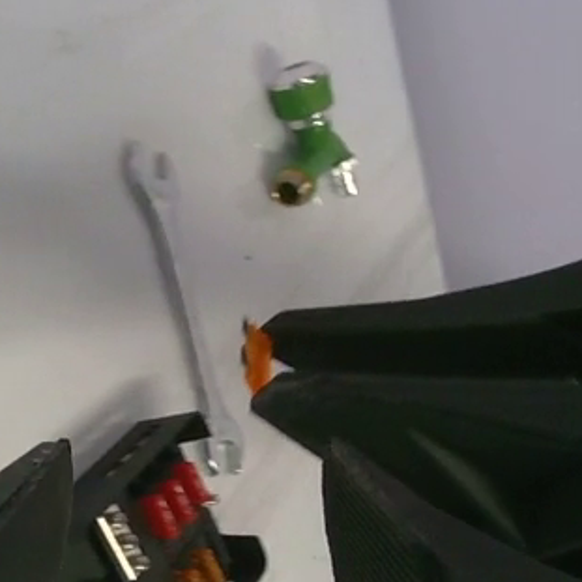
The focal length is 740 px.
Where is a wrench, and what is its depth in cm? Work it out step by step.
Location: (148, 171)
Edge pixels: (144, 148), (229, 472)
Size in the image = √((229 − 144)² + (472 − 148)²) = 335 px
Physical size ≈ 17.1 cm
Depth = focal length × physical size ÷ size in the image = 740 × 17.1 ÷ 335 = 37.8 cm
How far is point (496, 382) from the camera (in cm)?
17.4
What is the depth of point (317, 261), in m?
0.503
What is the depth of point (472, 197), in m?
0.737
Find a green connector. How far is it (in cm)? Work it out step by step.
Location: (302, 92)
Edge pixels: (311, 62), (314, 193)
Size in the image = √((314 − 311)² + (193 − 62)²) = 131 px
Physical size ≈ 8.7 cm
Depth = focal length × physical size ÷ size in the image = 740 × 8.7 ÷ 131 = 49.1 cm
